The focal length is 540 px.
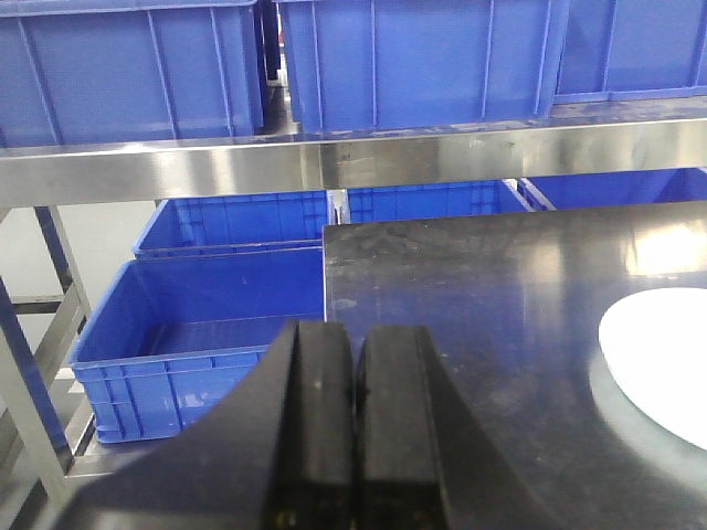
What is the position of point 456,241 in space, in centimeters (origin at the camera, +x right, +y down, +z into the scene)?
(12.7, -0.1, 59.0)

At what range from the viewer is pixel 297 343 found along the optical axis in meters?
0.107

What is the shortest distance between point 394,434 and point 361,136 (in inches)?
22.10

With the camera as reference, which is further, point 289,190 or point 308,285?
point 308,285

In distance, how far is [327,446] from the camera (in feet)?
0.272

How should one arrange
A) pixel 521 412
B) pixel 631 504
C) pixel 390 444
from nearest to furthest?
pixel 390 444
pixel 631 504
pixel 521 412

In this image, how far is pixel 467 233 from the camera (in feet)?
1.984

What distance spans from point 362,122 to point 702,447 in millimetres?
464

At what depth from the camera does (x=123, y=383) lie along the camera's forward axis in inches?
33.57

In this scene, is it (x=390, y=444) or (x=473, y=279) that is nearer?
(x=390, y=444)

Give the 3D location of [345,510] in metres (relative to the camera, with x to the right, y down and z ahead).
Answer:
(0.001, 0.038, 0.077)

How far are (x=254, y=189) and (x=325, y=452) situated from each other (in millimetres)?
556

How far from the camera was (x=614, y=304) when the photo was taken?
479mm

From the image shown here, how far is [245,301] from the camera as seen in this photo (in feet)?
3.907

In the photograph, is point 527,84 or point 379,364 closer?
point 379,364

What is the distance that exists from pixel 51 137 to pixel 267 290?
0.616 metres

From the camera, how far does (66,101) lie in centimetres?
62.0

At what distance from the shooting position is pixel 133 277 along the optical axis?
110.1 centimetres

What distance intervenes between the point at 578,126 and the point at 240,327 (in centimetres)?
82.0

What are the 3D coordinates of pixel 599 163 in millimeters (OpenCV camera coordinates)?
(295, -89, 622)

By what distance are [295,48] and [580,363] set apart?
0.440 meters

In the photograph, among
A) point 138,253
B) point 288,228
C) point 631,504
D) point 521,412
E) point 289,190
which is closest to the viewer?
point 631,504

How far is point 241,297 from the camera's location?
118.4 cm
